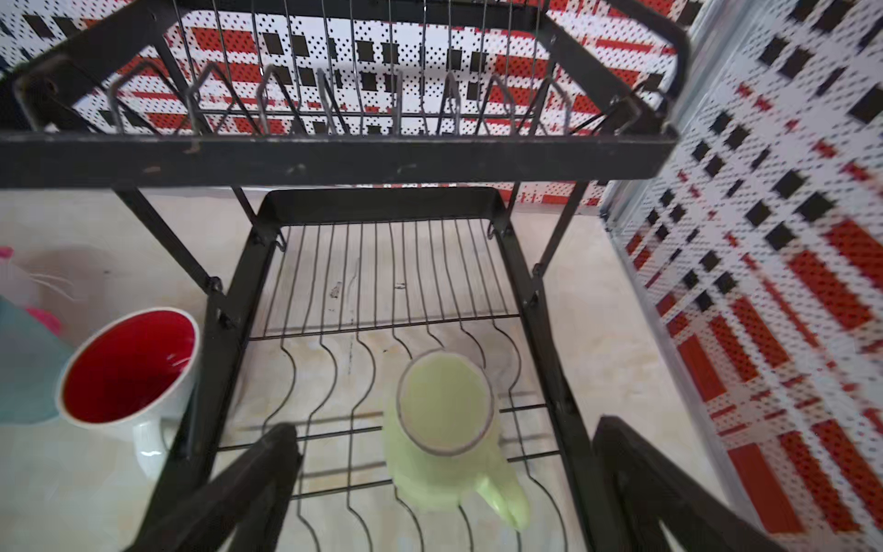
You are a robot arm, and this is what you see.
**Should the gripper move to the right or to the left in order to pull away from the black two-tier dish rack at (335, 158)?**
right

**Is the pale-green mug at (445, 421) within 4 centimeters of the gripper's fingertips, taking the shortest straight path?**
no

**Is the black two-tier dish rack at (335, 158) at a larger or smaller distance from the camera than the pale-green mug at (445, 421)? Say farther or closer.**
closer

